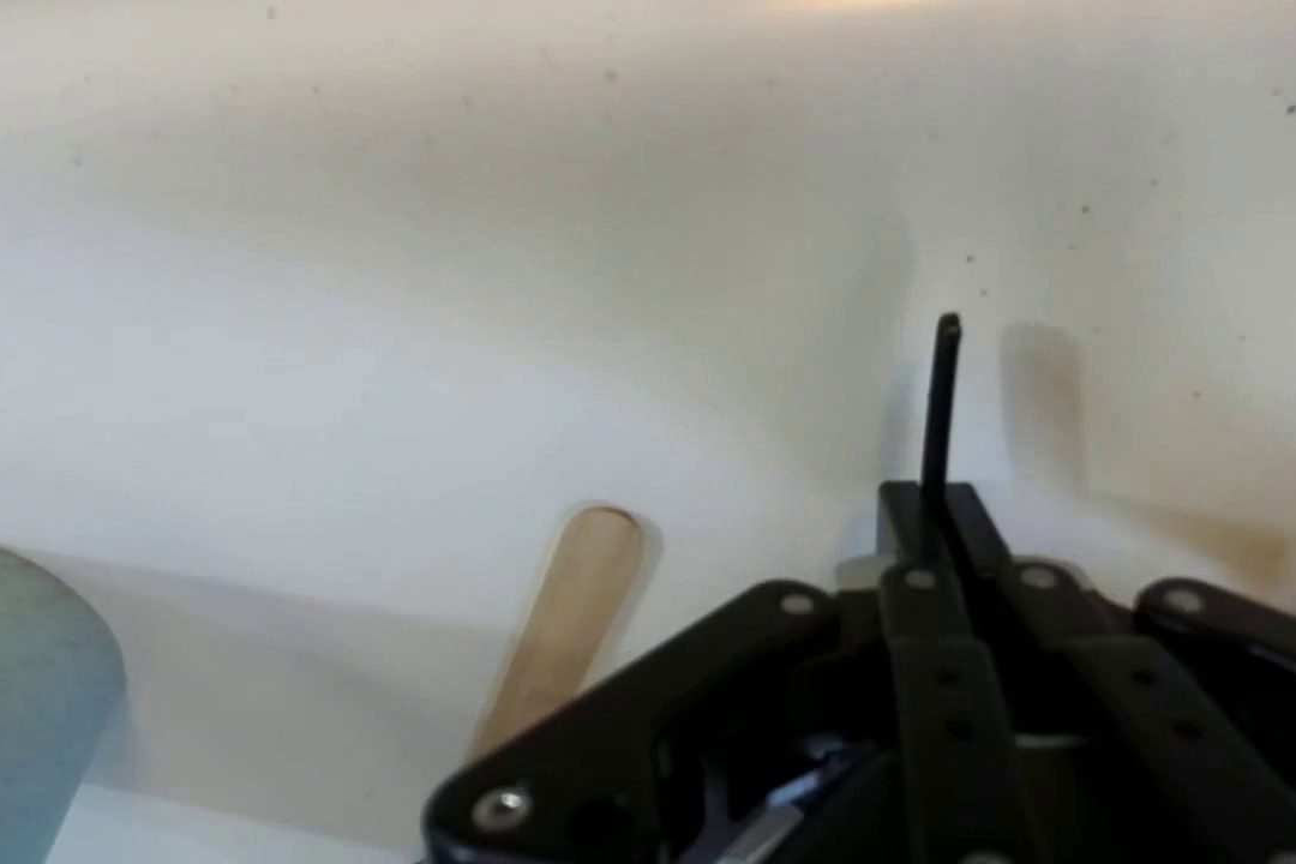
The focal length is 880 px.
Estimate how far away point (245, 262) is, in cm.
13.7
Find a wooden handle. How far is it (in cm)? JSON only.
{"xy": [598, 559], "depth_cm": 17.4}
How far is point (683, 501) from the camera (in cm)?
17.0
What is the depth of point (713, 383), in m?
0.159
